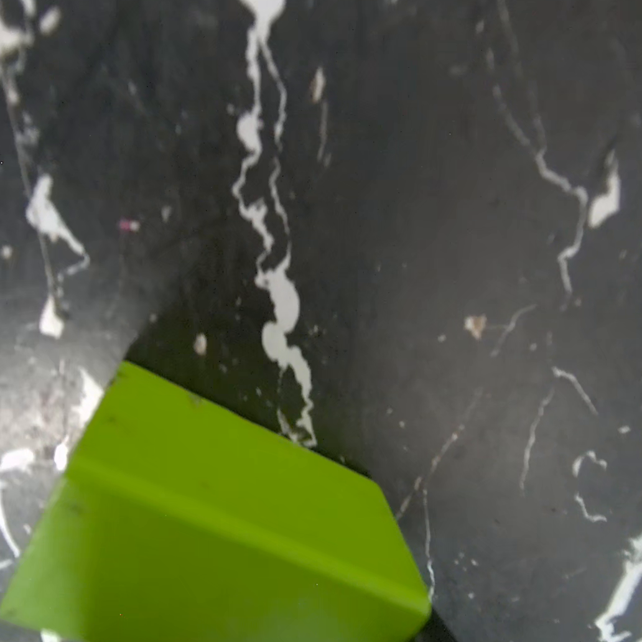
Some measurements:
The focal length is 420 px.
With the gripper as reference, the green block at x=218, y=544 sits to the left.
